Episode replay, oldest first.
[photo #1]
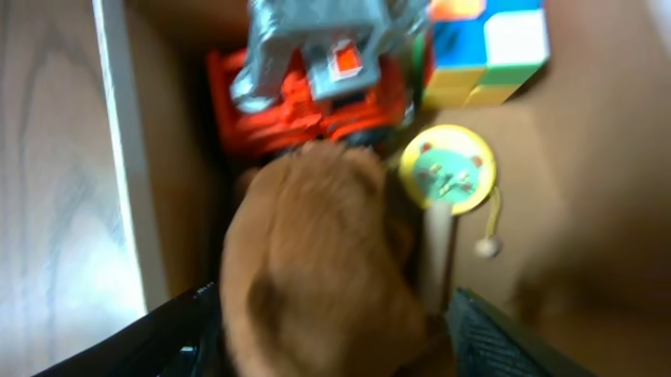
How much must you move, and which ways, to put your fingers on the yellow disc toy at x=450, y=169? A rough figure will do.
right by 3 inches; up by 0 inches; forward by 4 inches
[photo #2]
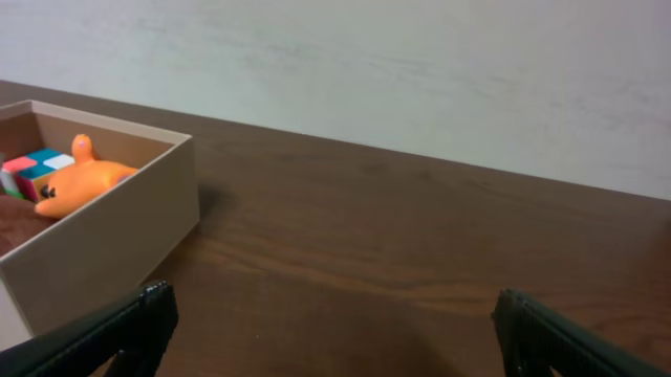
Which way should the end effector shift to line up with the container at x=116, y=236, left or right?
left
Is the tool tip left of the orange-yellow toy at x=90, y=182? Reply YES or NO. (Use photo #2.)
NO
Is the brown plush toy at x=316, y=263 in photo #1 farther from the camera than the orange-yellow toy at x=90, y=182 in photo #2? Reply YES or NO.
NO
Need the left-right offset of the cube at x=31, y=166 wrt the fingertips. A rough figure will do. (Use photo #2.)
left by 12 inches
